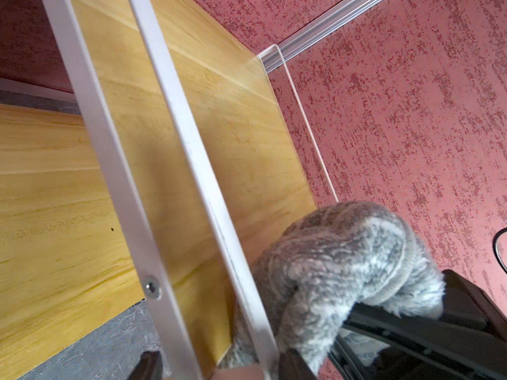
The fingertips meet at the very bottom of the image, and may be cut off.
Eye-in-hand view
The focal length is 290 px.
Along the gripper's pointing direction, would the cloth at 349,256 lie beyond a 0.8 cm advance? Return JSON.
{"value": true}
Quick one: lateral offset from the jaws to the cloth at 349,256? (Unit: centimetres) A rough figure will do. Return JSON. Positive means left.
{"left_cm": -4}
